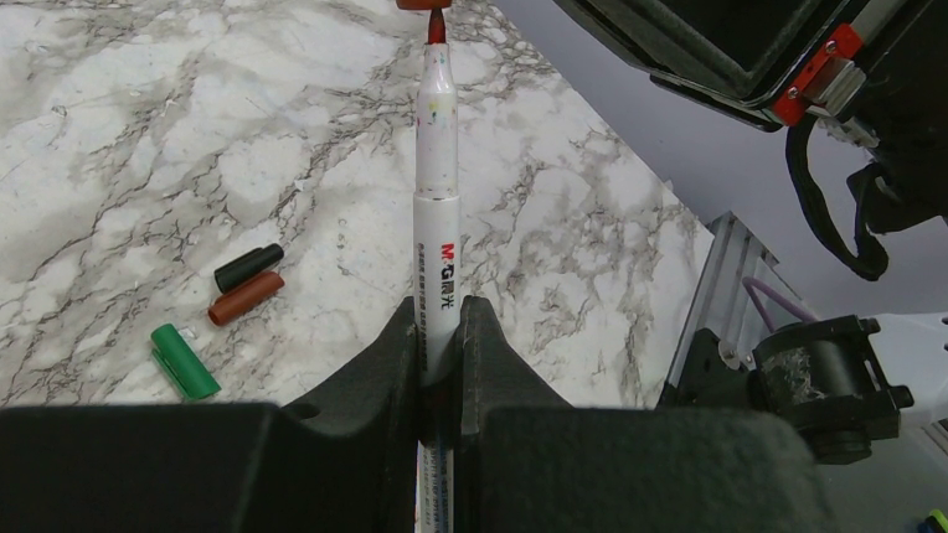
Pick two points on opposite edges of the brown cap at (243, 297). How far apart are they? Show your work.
Real span ≈ 4.2 cm
Edge pixels: (209, 318), (280, 276)
Span in pixels = √((280 - 209)² + (318 - 276)²) = 82 px
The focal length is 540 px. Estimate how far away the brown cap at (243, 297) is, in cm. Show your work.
Distance from the camera = focal length · real span / span in pixels = 540 · 4.2 / 82 = 27.7 cm
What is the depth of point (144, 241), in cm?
28.4
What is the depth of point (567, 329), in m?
0.425
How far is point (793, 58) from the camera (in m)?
0.100
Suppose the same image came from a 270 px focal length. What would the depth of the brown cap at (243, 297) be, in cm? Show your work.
Distance from the camera = focal length · real span / span in pixels = 270 · 4.2 / 82 = 13.8 cm
